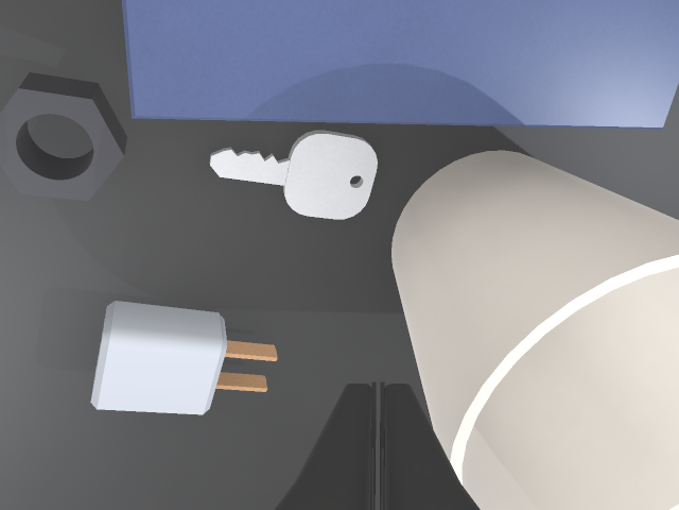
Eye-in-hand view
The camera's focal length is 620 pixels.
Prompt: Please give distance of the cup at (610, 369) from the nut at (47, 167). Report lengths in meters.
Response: 0.166

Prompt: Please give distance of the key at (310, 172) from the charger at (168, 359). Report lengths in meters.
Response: 0.067

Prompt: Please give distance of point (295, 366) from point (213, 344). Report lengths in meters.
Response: 0.042

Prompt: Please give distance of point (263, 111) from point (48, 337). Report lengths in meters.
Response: 0.104

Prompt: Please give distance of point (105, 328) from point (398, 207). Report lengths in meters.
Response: 0.091

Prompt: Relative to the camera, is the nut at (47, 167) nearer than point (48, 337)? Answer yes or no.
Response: Yes

